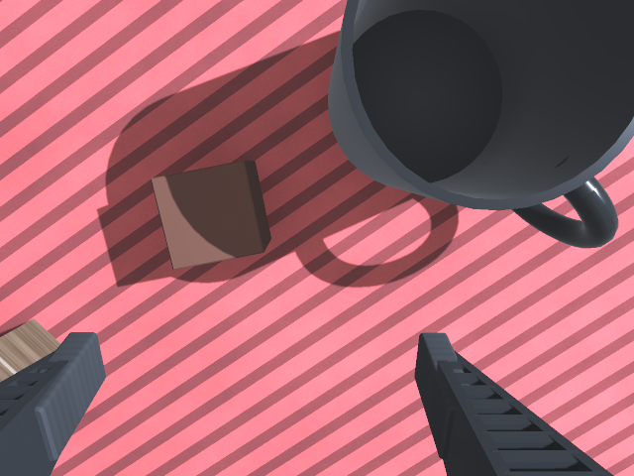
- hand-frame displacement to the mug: right by 9.6 cm, up by 3.4 cm and forward by 14.2 cm
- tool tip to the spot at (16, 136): 19.4 cm
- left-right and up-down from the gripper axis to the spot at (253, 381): left by 1.9 cm and down by 10.3 cm
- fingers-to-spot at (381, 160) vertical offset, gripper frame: up by 3.3 cm
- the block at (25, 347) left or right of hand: left
